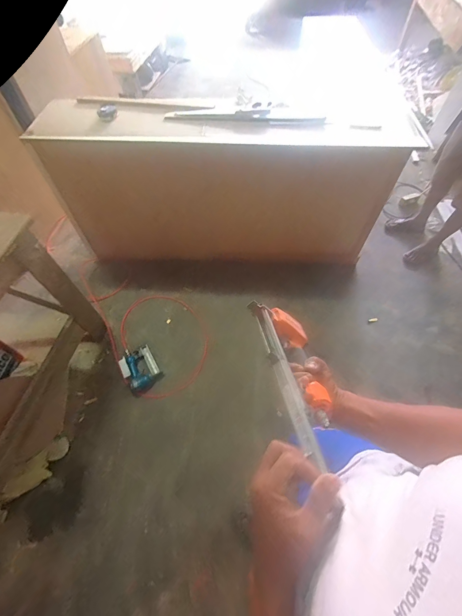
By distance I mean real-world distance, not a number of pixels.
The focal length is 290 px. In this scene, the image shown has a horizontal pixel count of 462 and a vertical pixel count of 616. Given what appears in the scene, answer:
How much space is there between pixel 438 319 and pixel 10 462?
2.259m

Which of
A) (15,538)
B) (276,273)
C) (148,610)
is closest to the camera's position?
(148,610)

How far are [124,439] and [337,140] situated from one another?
1707 mm

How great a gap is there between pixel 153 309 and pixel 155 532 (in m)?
1.064

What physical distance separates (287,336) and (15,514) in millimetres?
1428

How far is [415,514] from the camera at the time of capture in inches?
8.85

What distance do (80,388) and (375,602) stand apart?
61.46 inches

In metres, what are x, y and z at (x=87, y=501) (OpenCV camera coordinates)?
(-0.626, 0.844, 1.256)

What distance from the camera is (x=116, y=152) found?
132.5 centimetres

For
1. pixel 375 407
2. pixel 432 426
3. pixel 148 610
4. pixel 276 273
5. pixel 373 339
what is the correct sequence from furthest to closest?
pixel 276 273 → pixel 373 339 → pixel 148 610 → pixel 375 407 → pixel 432 426

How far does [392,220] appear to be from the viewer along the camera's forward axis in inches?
81.30

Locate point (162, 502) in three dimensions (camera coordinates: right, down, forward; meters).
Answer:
(-0.296, 0.840, 1.238)

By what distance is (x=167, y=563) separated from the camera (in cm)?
111.2

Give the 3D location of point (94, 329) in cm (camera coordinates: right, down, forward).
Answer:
(-70.9, 11.4, 149.2)

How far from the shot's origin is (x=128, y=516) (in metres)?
1.213

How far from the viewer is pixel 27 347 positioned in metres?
1.516

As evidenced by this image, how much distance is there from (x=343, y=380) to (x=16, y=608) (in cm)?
165.5

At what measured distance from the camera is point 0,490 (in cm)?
116.1

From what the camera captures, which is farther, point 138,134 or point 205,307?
point 205,307

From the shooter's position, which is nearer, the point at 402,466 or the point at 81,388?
the point at 402,466

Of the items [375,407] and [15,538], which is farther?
[15,538]

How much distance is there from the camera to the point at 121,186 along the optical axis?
151.9 cm

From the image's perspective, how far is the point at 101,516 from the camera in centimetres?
122.3
